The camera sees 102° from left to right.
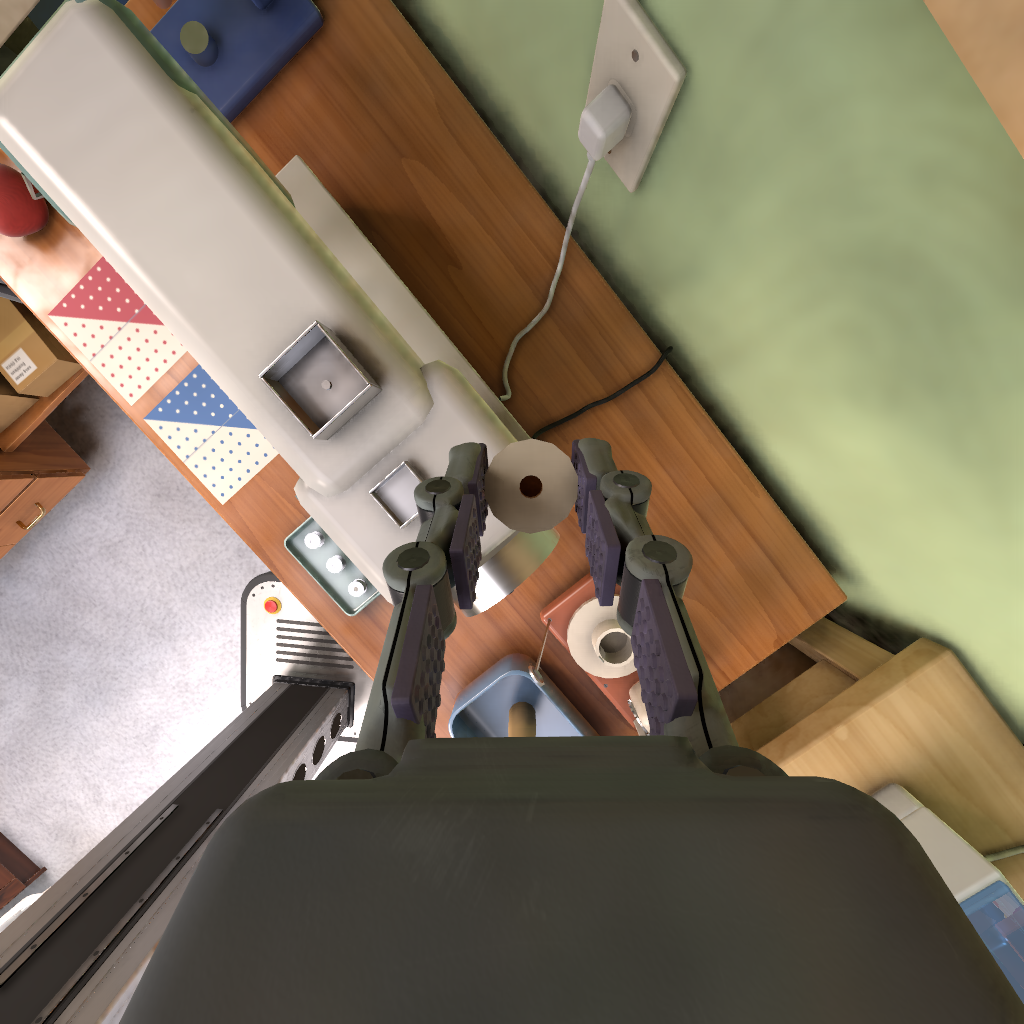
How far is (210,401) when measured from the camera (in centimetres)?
50.2

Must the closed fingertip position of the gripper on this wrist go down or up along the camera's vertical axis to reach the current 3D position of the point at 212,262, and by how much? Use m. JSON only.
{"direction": "up", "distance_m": 0.125}

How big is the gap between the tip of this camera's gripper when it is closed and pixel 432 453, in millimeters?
113

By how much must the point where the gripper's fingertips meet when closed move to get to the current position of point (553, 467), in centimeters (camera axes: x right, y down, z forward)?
(0.7, -0.9, -0.3)

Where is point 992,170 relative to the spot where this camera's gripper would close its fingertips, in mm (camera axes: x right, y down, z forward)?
(192, -135, 29)

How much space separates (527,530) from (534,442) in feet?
0.10

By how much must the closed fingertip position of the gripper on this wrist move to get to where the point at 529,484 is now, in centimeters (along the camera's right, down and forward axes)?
(0.0, -0.3, 0.3)

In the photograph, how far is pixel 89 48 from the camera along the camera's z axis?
20.3cm

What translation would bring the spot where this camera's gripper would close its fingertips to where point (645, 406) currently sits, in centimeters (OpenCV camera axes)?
(15.3, -12.0, 35.0)

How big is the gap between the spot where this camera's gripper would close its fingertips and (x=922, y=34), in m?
0.24

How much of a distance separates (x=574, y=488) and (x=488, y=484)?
29mm

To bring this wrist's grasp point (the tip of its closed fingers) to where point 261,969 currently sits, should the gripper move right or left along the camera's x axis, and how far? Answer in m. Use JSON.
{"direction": "left", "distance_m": 0.028}

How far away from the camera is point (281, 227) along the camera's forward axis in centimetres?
21.6

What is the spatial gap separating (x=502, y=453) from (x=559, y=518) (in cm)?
2.9

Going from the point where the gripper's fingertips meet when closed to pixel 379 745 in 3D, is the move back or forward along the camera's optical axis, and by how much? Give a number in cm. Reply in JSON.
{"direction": "back", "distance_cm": 7.0}

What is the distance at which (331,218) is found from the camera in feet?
1.33

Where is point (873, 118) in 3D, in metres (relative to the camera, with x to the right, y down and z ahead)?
(0.167, -0.182, 0.189)

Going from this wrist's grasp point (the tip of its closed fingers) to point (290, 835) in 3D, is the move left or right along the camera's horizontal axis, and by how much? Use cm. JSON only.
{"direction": "left", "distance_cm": 2.9}

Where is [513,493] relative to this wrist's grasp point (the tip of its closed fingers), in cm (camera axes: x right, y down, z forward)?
(-0.6, 0.0, -0.2)

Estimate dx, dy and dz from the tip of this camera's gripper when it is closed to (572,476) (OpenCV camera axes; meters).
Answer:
(0.014, -0.006, -0.003)
